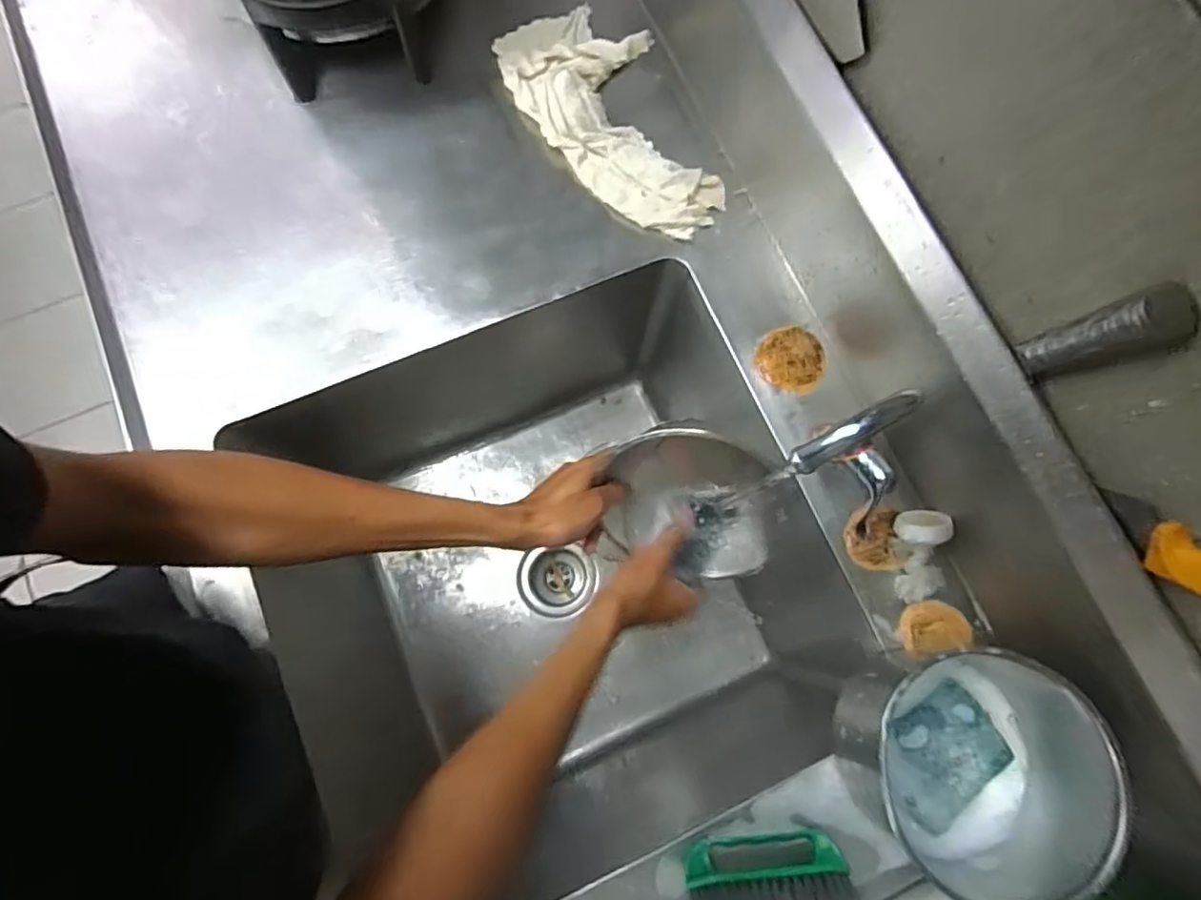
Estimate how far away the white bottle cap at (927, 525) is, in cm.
54.8
